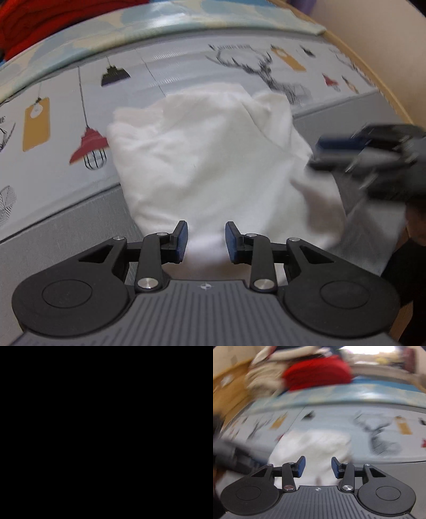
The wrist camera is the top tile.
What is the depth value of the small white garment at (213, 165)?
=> Close to 20.5 centimeters.
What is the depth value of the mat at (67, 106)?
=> Close to 25.6 centimeters.
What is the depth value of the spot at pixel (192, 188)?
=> Close to 19.4 centimeters.
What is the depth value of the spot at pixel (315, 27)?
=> Close to 65.3 centimeters.
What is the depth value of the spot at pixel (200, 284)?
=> Close to 6.1 centimeters.
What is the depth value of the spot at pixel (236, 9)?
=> Close to 55.9 centimeters.
